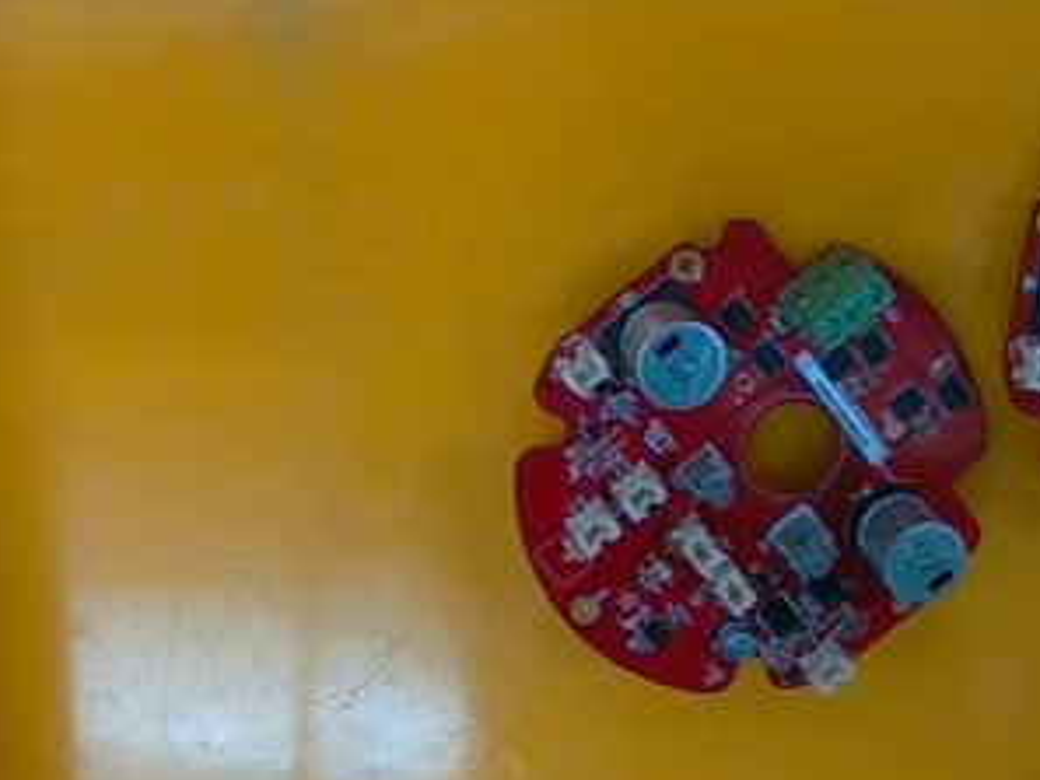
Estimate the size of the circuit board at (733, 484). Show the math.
Real size ≈ 9.0 cm
Edge pixels: (574, 624), (933, 311)
Size in pixels = √((933 − 574)² + (624 − 311)²) = 476 px
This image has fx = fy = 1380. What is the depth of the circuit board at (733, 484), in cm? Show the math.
Depth = focal length × real size ÷ size in pixels = 1380 × 9.0 ÷ 476 = 26.1 cm
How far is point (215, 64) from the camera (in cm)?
24.3
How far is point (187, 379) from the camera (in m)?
0.262
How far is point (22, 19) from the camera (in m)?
0.240
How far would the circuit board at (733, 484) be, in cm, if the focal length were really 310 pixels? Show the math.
Depth = focal length × real size ÷ size in pixels = 310 × 9.0 ÷ 476 = 5.9 cm
